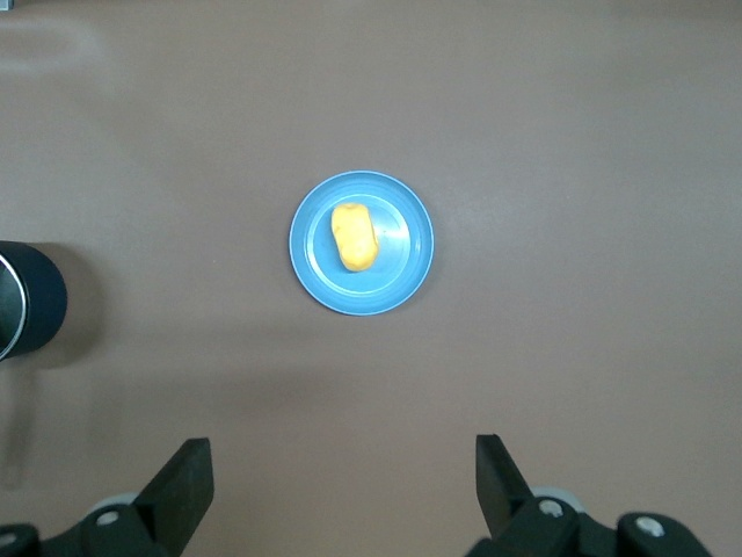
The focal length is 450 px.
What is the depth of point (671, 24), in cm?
63.8
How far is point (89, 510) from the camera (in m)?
0.639
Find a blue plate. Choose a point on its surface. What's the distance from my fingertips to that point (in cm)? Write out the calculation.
Where the fingertips would meet: pixel (344, 443), depth: about 16.4 cm
Blue plate: pixel (372, 290), depth: about 63.2 cm
Forward = object depth - fingertip depth = 63.2 - 16.4 = 46.8 cm
Right of the fingertips: about 1.0 cm
Down from the fingertips: about -4.5 cm
Distance = sqrt(forward^2 + right^2 + down^2) = sqrt(46.8^2 + 1.0^2 + (-4.5)^2) = 47.0 cm
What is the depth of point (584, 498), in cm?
65.9
